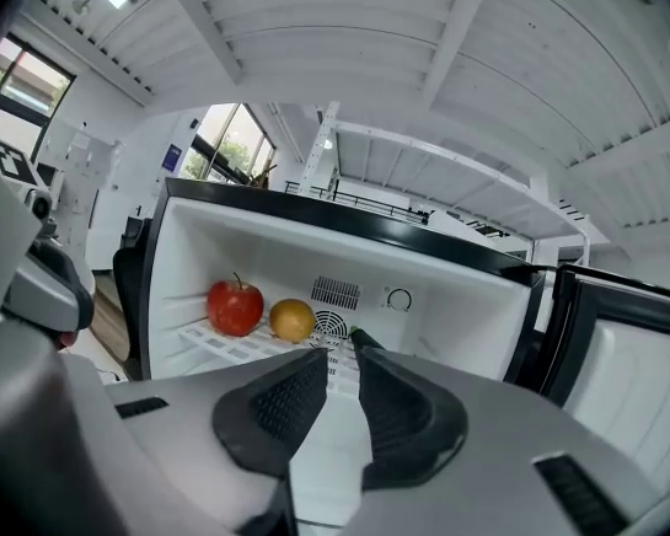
<question>please estimate depth for the yellow-orange fruit at column 293, row 319
Reply in plain English.</question>
<answer>25cm, roughly.</answer>
<question>How far are point column 508, row 323 and point column 483, row 212 from each other? Reply in plain English.</question>
<answer>Around 150cm, point to point.</answer>
<question>Estimate the camera's range to the red apple at column 232, row 306. Reply in plain English.</question>
<answer>About 22cm.</answer>
<question>Next: depth of point column 504, row 230 minus depth of point column 443, row 354. Reply in plain English.</question>
<answer>Point column 504, row 230 sits 101cm further back.</answer>
<question>Estimate depth: point column 271, row 338. Reply in plain English.</question>
<answer>26cm.</answer>
<question>how far is the red apple at column 232, row 306 from the yellow-orange fruit at column 293, row 319 in real life
Reply in plain English.</question>
<answer>Roughly 8cm in a straight line.</answer>
